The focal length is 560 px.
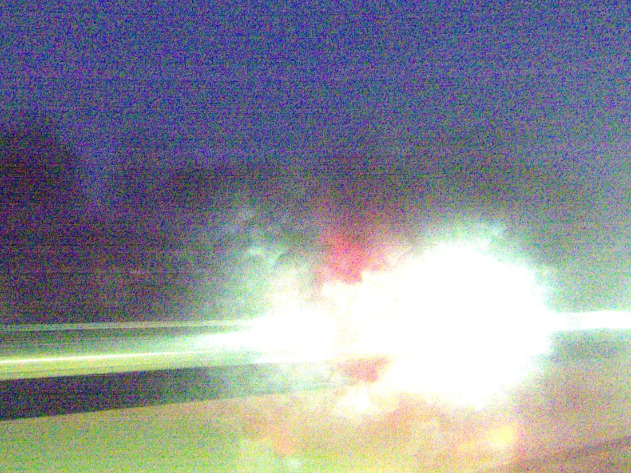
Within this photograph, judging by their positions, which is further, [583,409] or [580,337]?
[580,337]

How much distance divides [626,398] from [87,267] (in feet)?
107

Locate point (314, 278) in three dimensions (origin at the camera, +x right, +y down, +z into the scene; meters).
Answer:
(-0.15, 3.20, 45.05)

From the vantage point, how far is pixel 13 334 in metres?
25.0

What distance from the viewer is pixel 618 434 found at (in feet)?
15.9

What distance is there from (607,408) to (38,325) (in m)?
26.5

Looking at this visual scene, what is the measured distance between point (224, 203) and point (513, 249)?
38.1 meters

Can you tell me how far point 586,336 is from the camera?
8.88 meters

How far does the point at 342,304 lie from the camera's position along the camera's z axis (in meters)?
42.5

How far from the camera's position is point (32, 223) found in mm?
31545

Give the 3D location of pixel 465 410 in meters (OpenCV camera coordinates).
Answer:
(0.99, 1.12, 3.81)

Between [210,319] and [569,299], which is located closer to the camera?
[210,319]

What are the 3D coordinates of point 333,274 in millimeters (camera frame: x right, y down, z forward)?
(1344, 3084, 46840)

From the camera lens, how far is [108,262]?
35.2m

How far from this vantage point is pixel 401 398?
11.5 ft

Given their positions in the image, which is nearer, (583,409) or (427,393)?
(427,393)

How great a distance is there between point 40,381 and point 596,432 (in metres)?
4.41

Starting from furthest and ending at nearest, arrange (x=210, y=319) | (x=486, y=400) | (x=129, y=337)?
(x=210, y=319)
(x=129, y=337)
(x=486, y=400)

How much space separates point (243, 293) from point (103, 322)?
12.5m

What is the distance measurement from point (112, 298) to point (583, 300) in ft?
163

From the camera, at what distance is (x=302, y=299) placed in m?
41.4

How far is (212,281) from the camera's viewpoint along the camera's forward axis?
39.0m

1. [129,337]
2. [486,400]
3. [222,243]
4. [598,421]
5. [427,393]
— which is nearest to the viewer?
[427,393]
